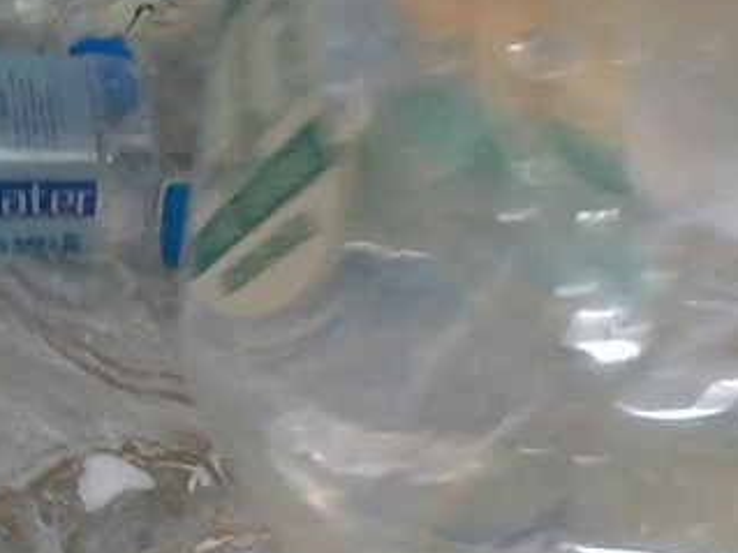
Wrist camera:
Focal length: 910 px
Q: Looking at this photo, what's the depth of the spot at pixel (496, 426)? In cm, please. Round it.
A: 8 cm.
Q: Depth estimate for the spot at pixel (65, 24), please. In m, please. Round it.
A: 0.35 m.
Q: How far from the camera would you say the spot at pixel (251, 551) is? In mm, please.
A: 288 mm.
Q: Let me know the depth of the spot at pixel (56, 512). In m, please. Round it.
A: 0.28 m.
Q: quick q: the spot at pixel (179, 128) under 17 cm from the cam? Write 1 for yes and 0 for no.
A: 0
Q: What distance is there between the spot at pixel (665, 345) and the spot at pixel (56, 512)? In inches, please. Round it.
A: 10 in.
